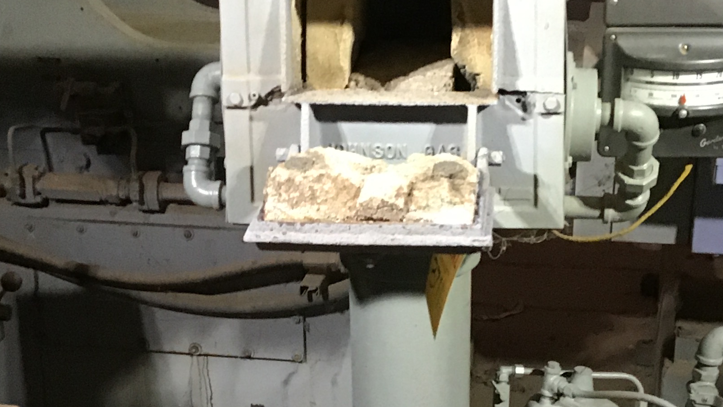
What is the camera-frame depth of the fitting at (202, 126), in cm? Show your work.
Opposite edges: (202, 67), (206, 206)
True span across the view ~ 15.4 cm
Apparent span = sqrt((206 - 202)**2 + (206 - 67)**2) = 139 px
Focal length ~ 1320 px
Depth = focal length * true span / apparent span = 1320 * 15.4 / 139 = 146.2 cm
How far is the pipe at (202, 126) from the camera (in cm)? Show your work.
Opposite edges: (202, 67), (206, 206)
True span across the view ~ 15.4 cm
Apparent span = sqrt((206 - 202)**2 + (206 - 67)**2) = 139 px
Depth = focal length * true span / apparent span = 1320 * 15.4 / 139 = 146.2 cm
